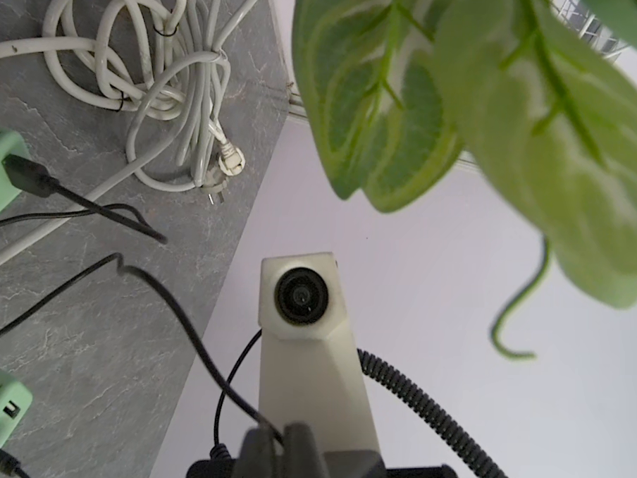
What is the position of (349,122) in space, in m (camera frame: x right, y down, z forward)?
(0.006, -0.024, 0.103)

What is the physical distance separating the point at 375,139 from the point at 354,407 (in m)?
0.097

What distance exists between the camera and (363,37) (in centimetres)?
9.5

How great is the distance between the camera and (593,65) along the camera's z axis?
7.3cm

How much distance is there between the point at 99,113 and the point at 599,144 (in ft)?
1.092

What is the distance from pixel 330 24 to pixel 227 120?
487mm

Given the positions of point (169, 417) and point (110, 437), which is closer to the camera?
point (110, 437)

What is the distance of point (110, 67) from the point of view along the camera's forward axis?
31.0 centimetres

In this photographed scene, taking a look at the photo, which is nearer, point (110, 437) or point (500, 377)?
point (110, 437)

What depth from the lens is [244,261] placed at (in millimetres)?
775

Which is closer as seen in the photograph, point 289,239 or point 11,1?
point 11,1

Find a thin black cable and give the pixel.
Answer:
(188,325)

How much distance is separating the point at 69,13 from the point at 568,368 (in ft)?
2.547

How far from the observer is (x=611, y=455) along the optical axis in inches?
29.12

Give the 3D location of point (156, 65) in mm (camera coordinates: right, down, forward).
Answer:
(-133, -134, 364)

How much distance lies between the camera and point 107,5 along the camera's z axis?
0.275 m

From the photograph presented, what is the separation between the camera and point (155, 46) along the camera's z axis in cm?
35.9

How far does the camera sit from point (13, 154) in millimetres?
173
